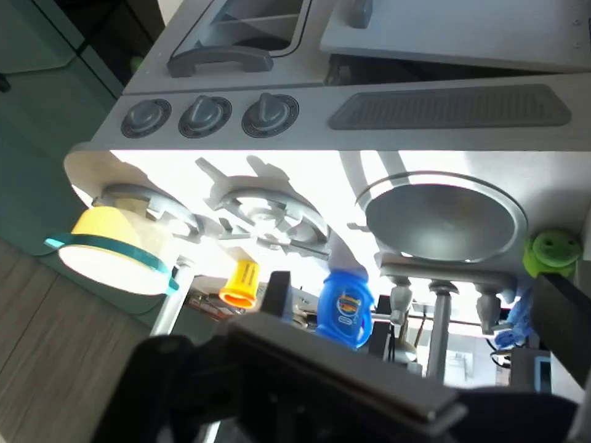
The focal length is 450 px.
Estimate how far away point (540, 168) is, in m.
0.350
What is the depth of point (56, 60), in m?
1.566
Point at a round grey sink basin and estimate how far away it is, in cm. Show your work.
Position in the image: (442, 217)
Opposite edges: (366, 215), (526, 220)
Span in the image = √((526 - 366)² + (220 - 215)²) = 160 px
Physical span ≈ 15.0 cm
Depth = focal length · physical span / span in the image = 450 · 15.0 / 160 = 42.2 cm
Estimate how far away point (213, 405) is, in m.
0.105
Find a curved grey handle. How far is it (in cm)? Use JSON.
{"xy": [254, 57], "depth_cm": 46.7}
